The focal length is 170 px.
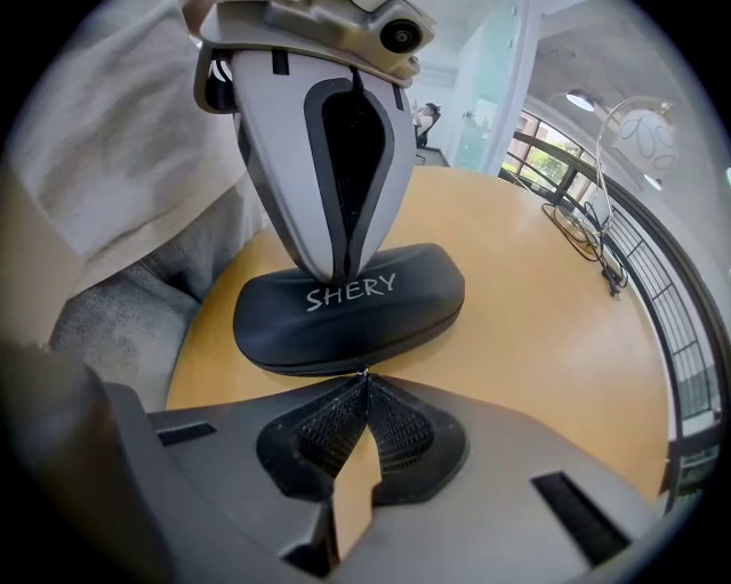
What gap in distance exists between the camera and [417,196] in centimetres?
26.1

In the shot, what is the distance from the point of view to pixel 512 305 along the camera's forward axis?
0.15 meters

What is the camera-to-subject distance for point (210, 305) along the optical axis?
0.478ft

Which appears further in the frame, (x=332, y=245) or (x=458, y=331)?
(x=458, y=331)

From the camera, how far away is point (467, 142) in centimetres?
147.3

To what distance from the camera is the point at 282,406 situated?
0.06 m

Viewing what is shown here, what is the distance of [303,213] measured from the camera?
0.06 meters

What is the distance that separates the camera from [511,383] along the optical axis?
10.4cm

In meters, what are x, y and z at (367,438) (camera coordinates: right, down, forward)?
(0.000, 0.104, 0.100)

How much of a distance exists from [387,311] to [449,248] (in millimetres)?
148

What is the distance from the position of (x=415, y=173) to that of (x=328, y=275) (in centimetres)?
36.7

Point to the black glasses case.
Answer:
[348, 308]

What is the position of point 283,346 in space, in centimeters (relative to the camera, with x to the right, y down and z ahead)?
(-4.4, 2.9, 8.3)

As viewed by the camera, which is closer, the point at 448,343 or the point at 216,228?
the point at 448,343

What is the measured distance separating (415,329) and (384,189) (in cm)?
7.4

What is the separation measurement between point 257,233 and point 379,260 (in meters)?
0.20

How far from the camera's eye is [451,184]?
0.31 m

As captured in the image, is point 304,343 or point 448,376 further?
point 448,376
